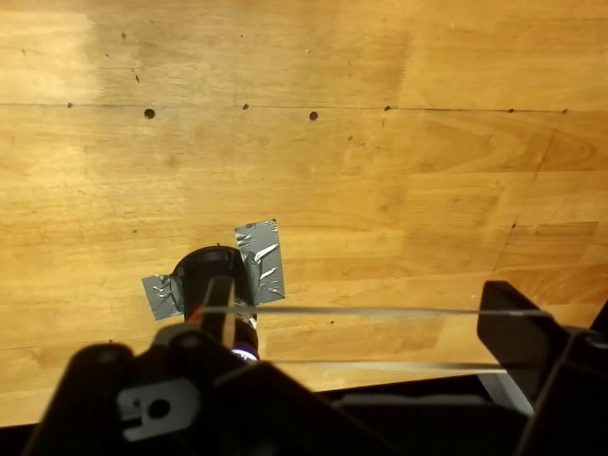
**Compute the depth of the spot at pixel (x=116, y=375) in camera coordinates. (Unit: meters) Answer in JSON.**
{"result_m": 0.097}

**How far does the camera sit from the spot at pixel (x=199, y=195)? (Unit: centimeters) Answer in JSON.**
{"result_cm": 48.6}

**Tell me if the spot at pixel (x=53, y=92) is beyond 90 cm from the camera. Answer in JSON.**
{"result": false}

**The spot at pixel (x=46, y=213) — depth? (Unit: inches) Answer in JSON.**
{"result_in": 17.9}

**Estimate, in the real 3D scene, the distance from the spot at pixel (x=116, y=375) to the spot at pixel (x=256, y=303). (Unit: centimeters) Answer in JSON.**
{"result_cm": 49.9}

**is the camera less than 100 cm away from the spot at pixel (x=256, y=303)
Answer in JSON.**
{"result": true}

